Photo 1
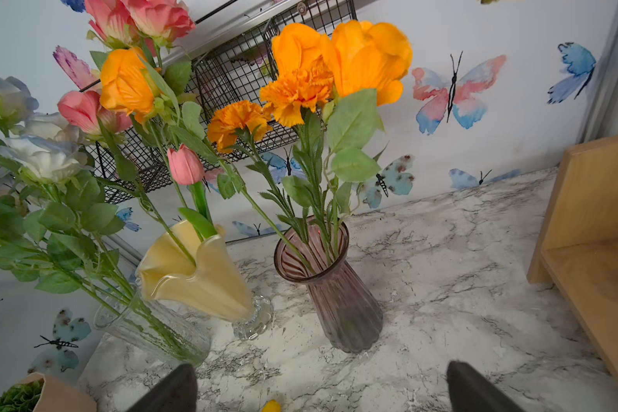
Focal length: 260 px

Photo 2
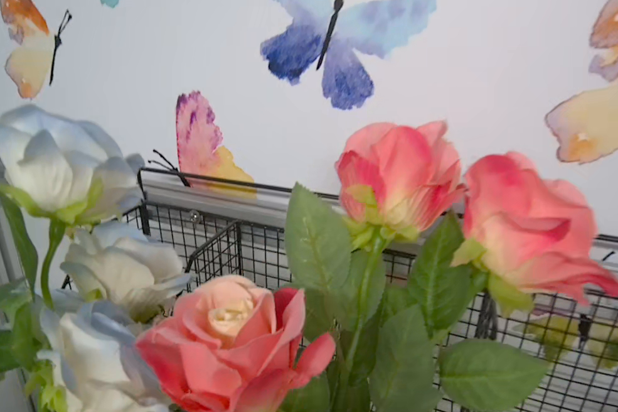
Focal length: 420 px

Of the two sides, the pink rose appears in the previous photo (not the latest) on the left.
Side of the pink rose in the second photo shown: right.
